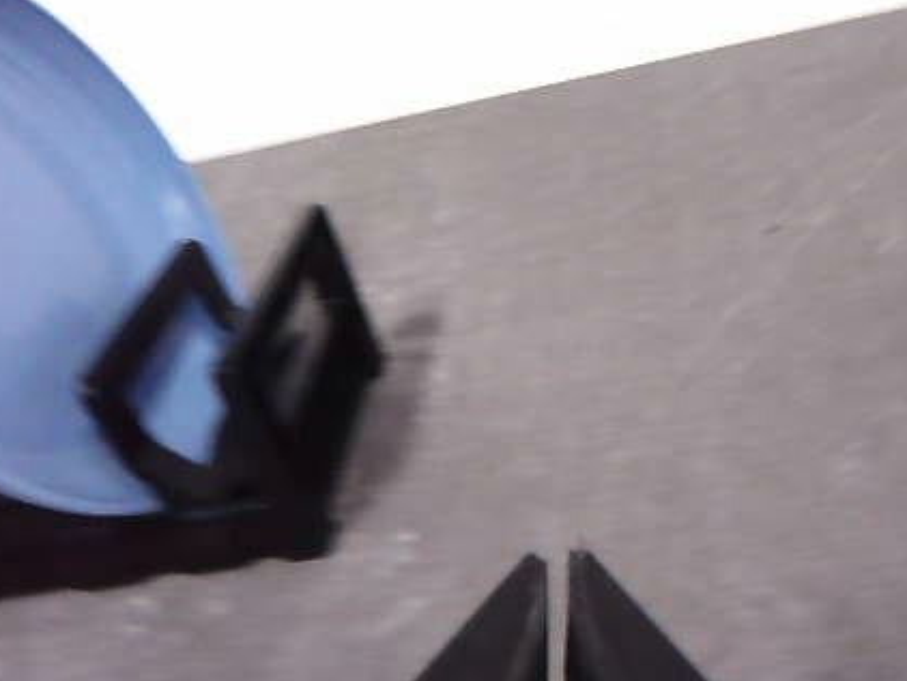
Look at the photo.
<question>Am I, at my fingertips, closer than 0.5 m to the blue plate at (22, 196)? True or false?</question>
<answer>True.</answer>
